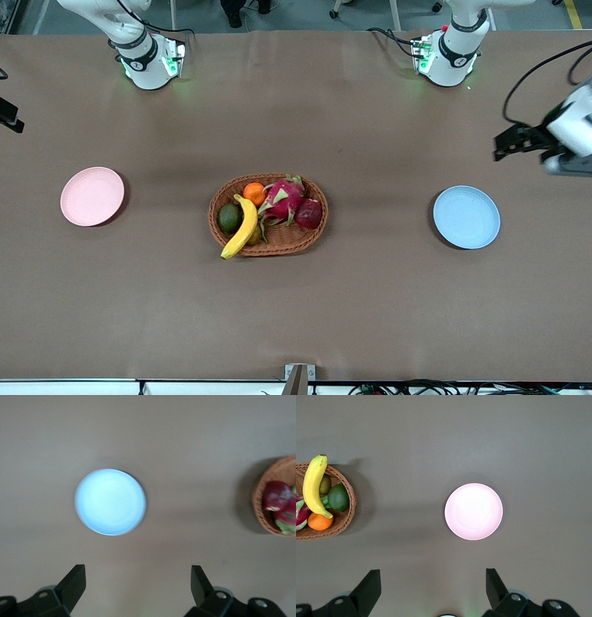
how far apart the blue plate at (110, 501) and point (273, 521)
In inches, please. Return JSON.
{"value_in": 19.8}
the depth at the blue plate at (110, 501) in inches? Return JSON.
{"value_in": 21.5}
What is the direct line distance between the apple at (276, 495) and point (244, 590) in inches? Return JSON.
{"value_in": 14.7}
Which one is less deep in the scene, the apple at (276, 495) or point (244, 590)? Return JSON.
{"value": "apple at (276, 495)"}
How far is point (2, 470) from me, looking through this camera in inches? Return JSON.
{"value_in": 20.3}
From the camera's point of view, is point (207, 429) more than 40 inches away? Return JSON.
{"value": false}
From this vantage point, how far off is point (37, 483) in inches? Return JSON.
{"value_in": 20.8}
